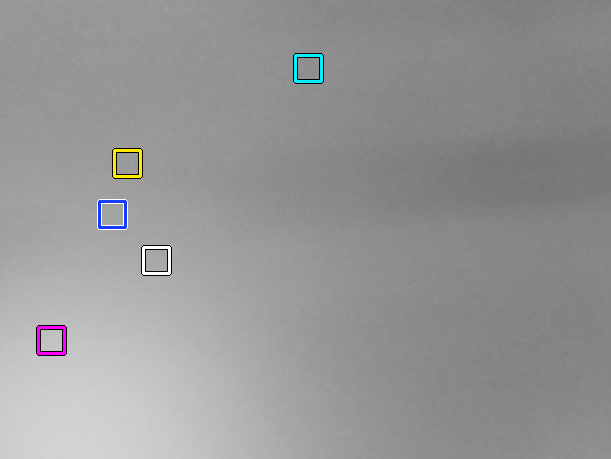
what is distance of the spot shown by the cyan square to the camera 40.0 cm.
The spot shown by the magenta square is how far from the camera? 46.8 cm.
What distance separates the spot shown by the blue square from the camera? 43.4 cm.
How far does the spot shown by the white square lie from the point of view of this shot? 44.7 cm.
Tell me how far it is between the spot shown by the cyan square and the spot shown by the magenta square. 20.9 cm.
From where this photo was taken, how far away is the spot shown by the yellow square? 42.2 cm.
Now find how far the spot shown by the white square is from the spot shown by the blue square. 3.4 cm.
